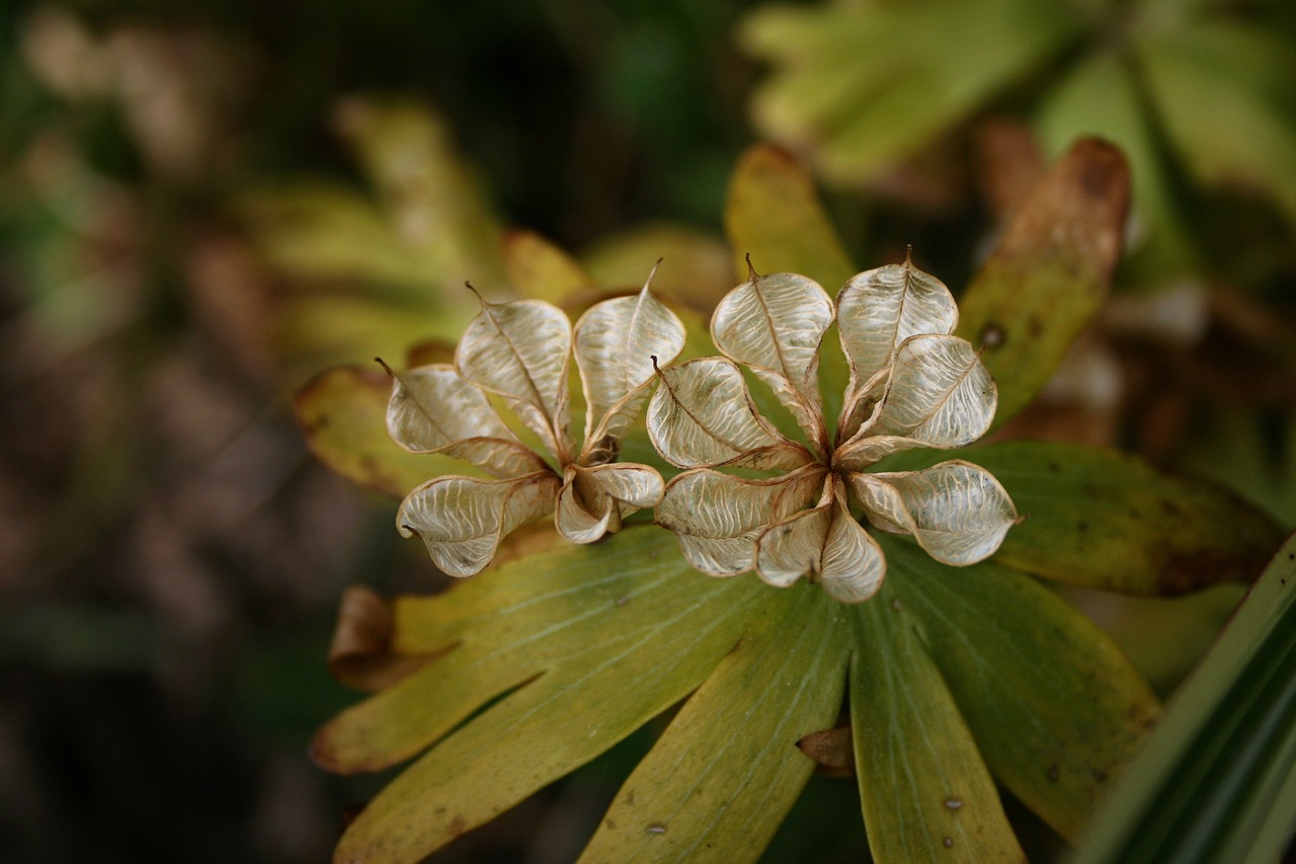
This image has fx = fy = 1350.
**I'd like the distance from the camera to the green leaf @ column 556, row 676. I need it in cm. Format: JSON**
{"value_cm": 11.0}

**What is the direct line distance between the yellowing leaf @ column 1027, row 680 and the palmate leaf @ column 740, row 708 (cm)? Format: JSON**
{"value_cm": 2.4}

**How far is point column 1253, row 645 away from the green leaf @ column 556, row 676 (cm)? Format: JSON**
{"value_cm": 5.4}

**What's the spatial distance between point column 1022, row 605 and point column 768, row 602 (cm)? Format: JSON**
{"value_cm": 2.1}

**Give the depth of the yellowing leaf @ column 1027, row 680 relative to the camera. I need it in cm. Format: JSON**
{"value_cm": 11.0}

